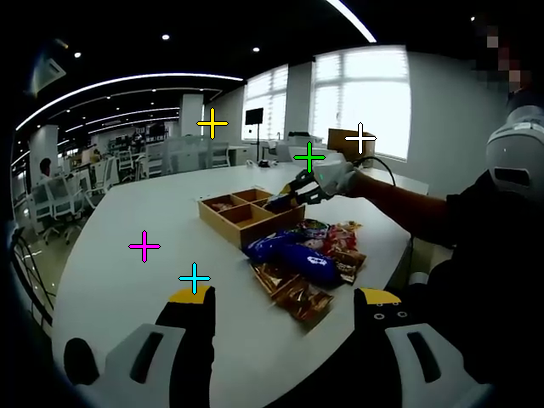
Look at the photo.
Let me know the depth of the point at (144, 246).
About 0.29 metres
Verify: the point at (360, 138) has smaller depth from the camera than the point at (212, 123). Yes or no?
Yes
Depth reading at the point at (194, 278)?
About 0.25 metres
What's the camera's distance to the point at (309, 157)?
About 1.38 metres
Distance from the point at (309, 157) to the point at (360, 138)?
About 0.70 metres
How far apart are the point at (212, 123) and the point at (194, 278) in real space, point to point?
About 6.55 metres
